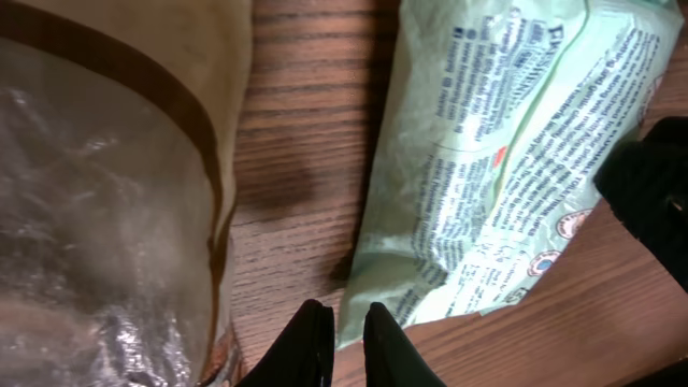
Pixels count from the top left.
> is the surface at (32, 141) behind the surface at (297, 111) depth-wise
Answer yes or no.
no
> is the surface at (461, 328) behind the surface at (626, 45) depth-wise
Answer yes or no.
yes
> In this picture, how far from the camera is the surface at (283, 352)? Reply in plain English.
Judging by eye, the surface at (283, 352) is 6.5 centimeters from the camera.
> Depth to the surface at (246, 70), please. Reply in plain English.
The z-distance from the camera to the surface at (246, 70) is 8.0 centimeters.
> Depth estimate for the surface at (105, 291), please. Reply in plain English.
The scene depth at the surface at (105, 291) is 7.5 centimeters.
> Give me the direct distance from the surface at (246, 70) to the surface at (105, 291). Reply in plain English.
Straight-line distance, the surface at (246, 70) to the surface at (105, 291): 5.8 centimeters.
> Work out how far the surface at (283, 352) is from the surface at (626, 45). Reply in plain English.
distance from the surface at (283, 352) to the surface at (626, 45) is roughly 9.8 centimeters
